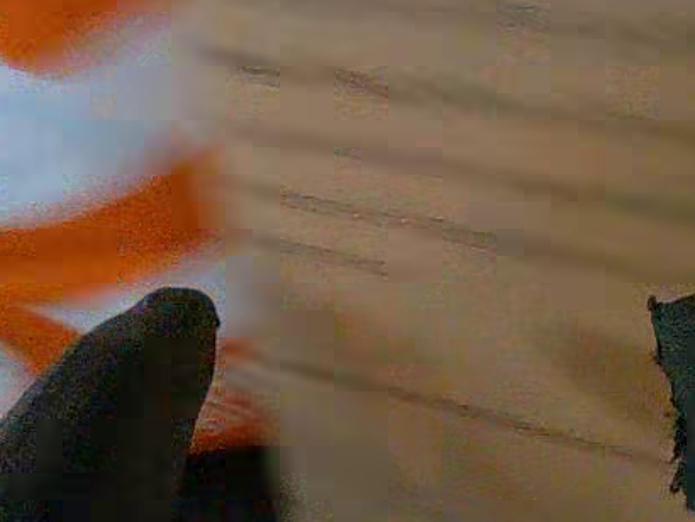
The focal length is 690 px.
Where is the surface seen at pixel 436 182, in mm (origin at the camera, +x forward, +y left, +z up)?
(122, -16, 14)

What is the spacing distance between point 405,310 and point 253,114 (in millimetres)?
53

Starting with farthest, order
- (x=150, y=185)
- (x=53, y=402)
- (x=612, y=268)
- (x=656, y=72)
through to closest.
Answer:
(x=150, y=185) → (x=612, y=268) → (x=656, y=72) → (x=53, y=402)

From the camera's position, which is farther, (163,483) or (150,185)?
(150,185)

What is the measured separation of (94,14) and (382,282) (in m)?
0.077

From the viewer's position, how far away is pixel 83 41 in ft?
0.455

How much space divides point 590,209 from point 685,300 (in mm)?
26

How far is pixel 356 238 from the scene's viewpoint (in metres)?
0.140

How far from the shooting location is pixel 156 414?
0.264 ft

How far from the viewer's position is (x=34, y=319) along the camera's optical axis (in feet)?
0.670

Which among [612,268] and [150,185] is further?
[150,185]

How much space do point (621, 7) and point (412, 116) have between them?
0.121 ft

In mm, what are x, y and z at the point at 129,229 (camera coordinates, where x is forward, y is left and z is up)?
(176, 54, 8)

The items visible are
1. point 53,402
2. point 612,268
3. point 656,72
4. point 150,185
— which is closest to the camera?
point 53,402

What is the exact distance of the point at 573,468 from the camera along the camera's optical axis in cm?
16.8

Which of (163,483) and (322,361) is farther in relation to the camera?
(322,361)

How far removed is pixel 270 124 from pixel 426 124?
0.031m

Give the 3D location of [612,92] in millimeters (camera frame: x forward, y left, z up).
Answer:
(100, -40, 25)

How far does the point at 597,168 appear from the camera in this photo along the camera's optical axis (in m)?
0.109

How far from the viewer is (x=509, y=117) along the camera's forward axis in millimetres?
109

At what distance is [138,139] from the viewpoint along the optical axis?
15.4 cm

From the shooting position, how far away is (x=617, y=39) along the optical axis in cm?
9.4

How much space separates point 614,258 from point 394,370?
0.216 ft
